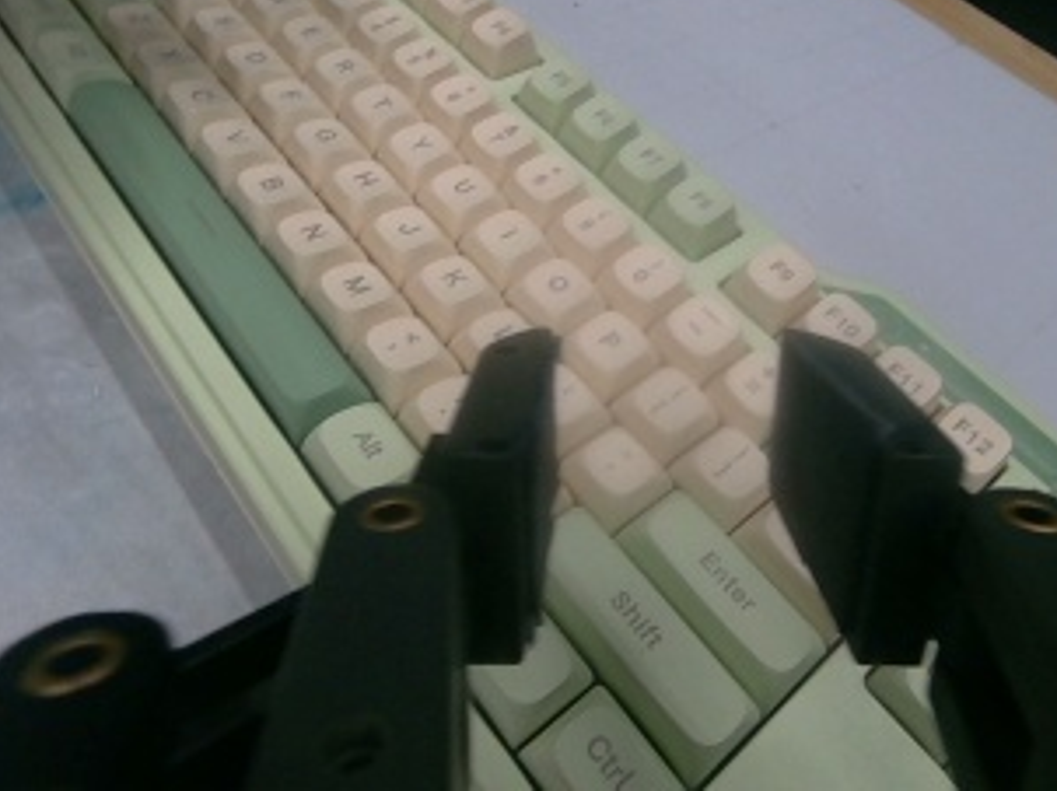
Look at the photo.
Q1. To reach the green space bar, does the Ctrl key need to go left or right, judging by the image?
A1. left

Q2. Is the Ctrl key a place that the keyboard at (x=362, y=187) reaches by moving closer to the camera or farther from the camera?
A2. closer

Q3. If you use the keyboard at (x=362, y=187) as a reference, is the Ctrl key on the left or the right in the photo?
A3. right

